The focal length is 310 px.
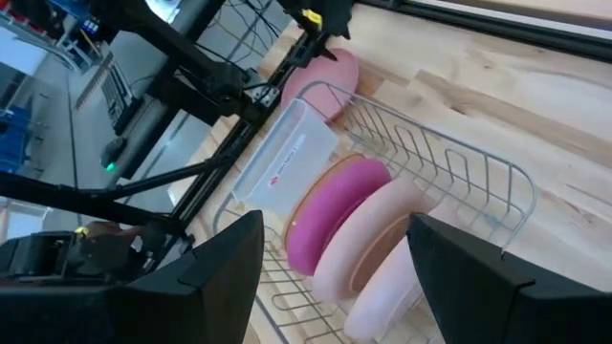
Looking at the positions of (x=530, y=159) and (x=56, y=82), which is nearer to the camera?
(x=530, y=159)

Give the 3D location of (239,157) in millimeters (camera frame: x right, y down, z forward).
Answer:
(-185, -45, 798)

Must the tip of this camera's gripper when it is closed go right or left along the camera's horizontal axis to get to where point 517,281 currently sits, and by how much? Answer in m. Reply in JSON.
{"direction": "right", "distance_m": 0.031}

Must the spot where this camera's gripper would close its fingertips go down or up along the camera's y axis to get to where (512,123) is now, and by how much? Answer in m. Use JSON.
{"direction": "up", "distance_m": 0.093}

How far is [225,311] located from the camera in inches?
2.76

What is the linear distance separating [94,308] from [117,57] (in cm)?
141.5

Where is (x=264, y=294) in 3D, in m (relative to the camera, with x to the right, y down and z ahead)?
(-0.091, 0.234, 0.600)

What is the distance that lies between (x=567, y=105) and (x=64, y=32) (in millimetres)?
4488

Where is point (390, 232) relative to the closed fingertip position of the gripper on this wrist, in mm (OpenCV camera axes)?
(78, 46, 237)

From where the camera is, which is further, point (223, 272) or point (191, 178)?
point (191, 178)

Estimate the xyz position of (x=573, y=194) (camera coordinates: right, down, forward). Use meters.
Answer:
(0.325, 0.025, 0.382)

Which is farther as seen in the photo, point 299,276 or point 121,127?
point 121,127

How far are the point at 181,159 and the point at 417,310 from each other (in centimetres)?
256.7

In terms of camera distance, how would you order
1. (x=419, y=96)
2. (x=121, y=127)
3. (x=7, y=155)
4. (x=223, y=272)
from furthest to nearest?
(x=7, y=155) → (x=121, y=127) → (x=419, y=96) → (x=223, y=272)

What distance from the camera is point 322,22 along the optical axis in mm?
544

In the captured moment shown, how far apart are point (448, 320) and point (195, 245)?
0.787 m

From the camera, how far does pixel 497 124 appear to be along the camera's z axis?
1.523ft

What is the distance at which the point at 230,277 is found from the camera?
0.072 metres

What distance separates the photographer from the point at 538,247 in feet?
1.257

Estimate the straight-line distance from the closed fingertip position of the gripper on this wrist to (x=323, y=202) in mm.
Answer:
260

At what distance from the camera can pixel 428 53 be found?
0.582 metres

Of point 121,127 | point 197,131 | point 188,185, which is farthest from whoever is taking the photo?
point 197,131

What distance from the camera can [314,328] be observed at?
0.516m

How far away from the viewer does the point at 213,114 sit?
1068 millimetres

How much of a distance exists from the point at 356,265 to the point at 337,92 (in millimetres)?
429

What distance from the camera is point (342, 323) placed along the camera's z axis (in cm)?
49.1

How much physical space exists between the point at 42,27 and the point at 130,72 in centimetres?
348.1
